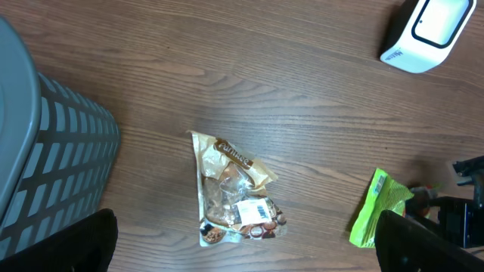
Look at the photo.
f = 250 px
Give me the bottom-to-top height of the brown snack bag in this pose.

50 mm

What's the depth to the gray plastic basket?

215 mm

